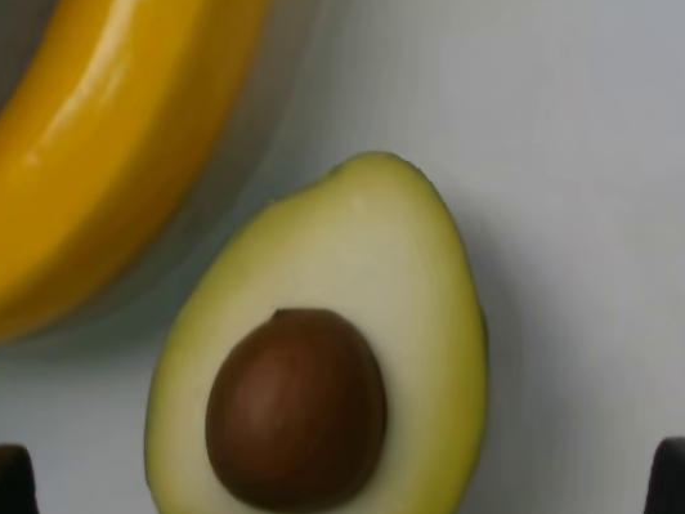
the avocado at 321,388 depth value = 127 mm
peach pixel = not in this picture
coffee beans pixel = not in frame
